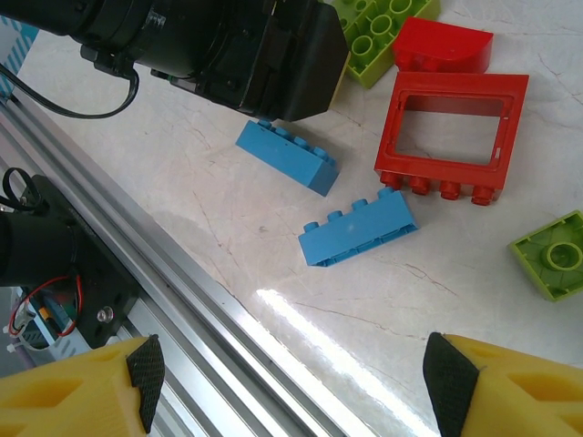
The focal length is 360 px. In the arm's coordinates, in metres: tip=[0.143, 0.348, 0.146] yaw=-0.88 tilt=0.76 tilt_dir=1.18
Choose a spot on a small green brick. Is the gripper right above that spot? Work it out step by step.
Small green brick: pixel (551, 255)
Spot straight below the gripper: (385, 317)
Offset right in the image: about 0.082 m
Offset up in the image: about 0.032 m
Image right, in the arm's axes = (cos(yaw), sin(yaw)) = (cos(-0.88), sin(-0.88)) = (0.637, -0.771)
Image up, in the arm's axes = (-sin(yaw), cos(yaw)) = (0.771, 0.637)
Move = offset right * image right + offset up * image up = 0.082 * (0.637, -0.771) + 0.032 * (0.771, 0.637) = (0.077, -0.043) m
Target = tip + move = (0.143, 0.348) + (0.077, -0.043) = (0.220, 0.305) m
Length of the move = sqrt(0.077^2 + (-0.043)^2) = 0.088 m
Lined up (within 0.02 m)? 0.088 >= 0.02, so no
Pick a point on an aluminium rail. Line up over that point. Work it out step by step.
Aluminium rail: pixel (182, 309)
Spot straight below the gripper: (385, 317)
Offset right in the image: about -0.158 m
Offset up in the image: about 0.002 m
Image right, in the arm's axes = (cos(yaw), sin(yaw)) = (cos(-0.88), sin(-0.88)) = (0.637, -0.771)
Image up, in the arm's axes = (-sin(yaw), cos(yaw)) = (0.771, 0.637)
Move = offset right * image right + offset up * image up = -0.158 * (0.637, -0.771) + 0.002 * (0.771, 0.637) = (-0.099, 0.123) m
Target = tip + move = (0.143, 0.348) + (-0.099, 0.123) = (0.044, 0.471) m
Length of the move = sqrt((-0.099)^2 + 0.123^2) = 0.158 m
Lined up before moving (within 0.02 m)? 0.158 >= 0.02, so no
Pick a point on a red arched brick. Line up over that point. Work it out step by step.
Red arched brick: pixel (444, 47)
Spot straight below the gripper: (385, 317)
Offset right in the image: about 0.046 m
Offset up in the image: about 0.144 m
Image right, in the arm's axes = (cos(yaw), sin(yaw)) = (cos(-0.88), sin(-0.88)) = (0.637, -0.771)
Image up, in the arm's axes = (-sin(yaw), cos(yaw)) = (0.771, 0.637)
Move = offset right * image right + offset up * image up = 0.046 * (0.637, -0.771) + 0.144 * (0.771, 0.637) = (0.140, 0.056) m
Target = tip + move = (0.143, 0.348) + (0.140, 0.056) = (0.283, 0.404) m
Length of the move = sqrt(0.140^2 + 0.056^2) = 0.151 m
Lined up before moving (within 0.02 m)? 0.151 >= 0.02, so no
